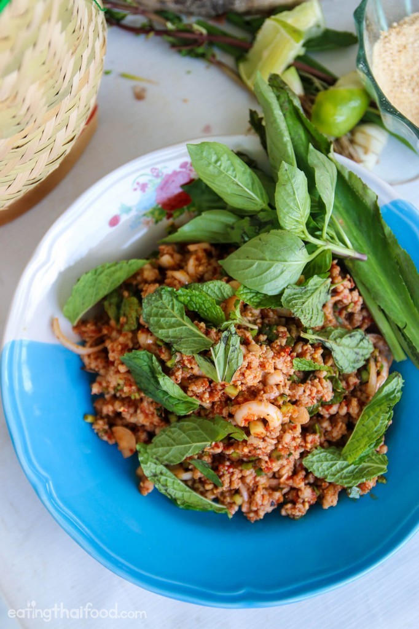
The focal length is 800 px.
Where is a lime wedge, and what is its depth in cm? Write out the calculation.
Pixel: (271, 50)
Edge pixels: (242, 80), (294, 26)
Span in pixels = sqrt((294 - 242)**2 + (80 - 26)**2) = 75 px
Physical span ~ 4.0 cm
Distance from the camera = focal length * physical span / span in pixels = 800 * 4.0 / 75 = 42.7 cm
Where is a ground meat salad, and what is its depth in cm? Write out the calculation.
Pixel: (250, 400)
Edge pixels: (78, 322), (386, 448)
Span in pixels = sqrt((386 - 78)**2 + (448 - 322)**2) = 333 px
Physical span ~ 15.7 cm
Distance from the camera = focal length * physical span / span in pixels = 800 * 15.7 / 333 = 37.7 cm
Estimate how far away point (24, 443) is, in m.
0.377
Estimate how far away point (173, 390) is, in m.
0.361
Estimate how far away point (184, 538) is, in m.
0.391
